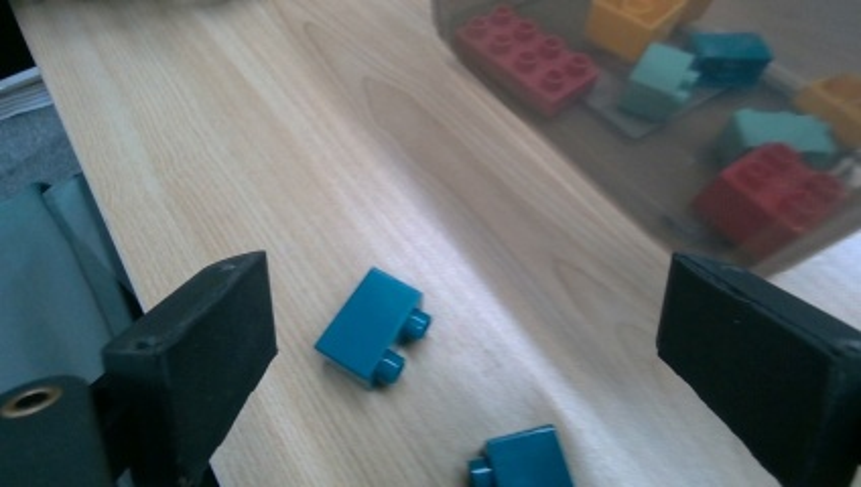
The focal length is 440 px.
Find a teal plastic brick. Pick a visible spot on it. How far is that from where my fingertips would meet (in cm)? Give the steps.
Where the fingertips would meet: pixel (464, 269), depth ≈ 11.2 cm
Teal plastic brick: pixel (380, 319), depth ≈ 13.4 cm
Ahead = object depth - fingertip depth = 13.4 - 11.2 = 2.2 cm
Right of the fingertips ≈ -2.3 cm
Down from the fingertips ≈ 1.7 cm
Distance = √(ahead² + right² + down²) = √(2.2² + (-2.3)² + 1.7²) = 3.6 cm
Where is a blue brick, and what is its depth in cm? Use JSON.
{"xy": [520, 461], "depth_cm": 11.3}
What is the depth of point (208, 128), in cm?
19.8
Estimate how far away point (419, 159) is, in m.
0.188
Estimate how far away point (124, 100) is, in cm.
20.8
